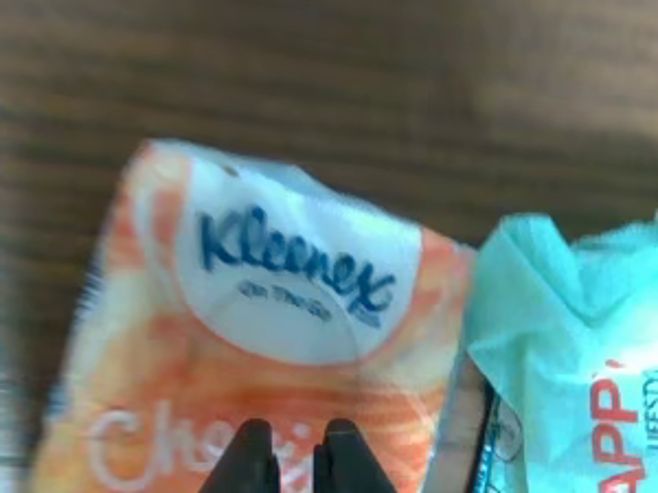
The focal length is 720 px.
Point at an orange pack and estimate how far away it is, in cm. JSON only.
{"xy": [273, 307], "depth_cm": 10.1}
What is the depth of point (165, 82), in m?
0.12
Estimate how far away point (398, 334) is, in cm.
10.3
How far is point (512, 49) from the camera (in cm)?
13.6
